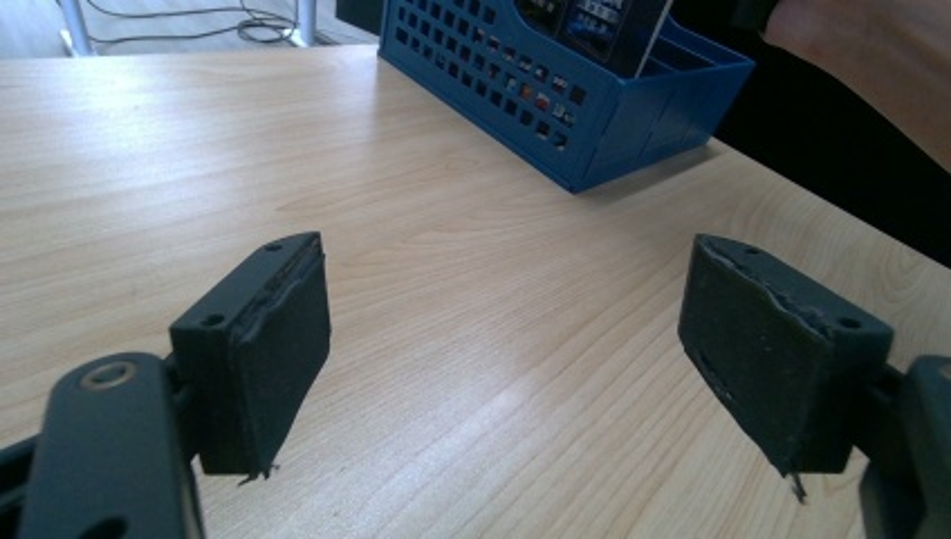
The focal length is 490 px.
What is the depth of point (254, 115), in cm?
33.9
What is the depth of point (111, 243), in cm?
22.7
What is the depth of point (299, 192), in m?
0.290
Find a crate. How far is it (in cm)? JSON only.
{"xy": [593, 124], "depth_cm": 34.0}
